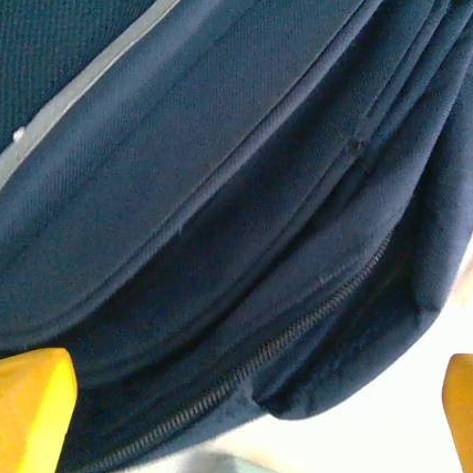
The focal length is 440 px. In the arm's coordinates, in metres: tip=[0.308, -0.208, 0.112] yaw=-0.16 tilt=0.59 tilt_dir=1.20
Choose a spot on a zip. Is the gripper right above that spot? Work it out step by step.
Zip: at (274, 350)
Going straight down, the gripper lands at: (240, 343)
Error right in the picture ≈ 0.010 m
Error up in the picture ≈ -0.003 m
Picture right, in the arm's axes = (cos(yaw), sin(yaw)) = (cos(-0.16), sin(-0.16)) = (0.987, -0.159)
Picture up, in the arm's axes = (-sin(yaw), cos(yaw)) = (0.159, 0.987)
Move = error right × picture right + error up × picture up = 0.010 × (0.987, -0.159) + (-0.003) × (0.159, 0.987) = (0.009, -0.005) m
New position = tip + move = (0.308, -0.208) + (0.009, -0.005) = (0.317, -0.213) m
Length of the move = √(0.009² + (-0.005)²) = 0.010 m
Lined up (within 0.02 m)? 0.010 < 0.02, so yes
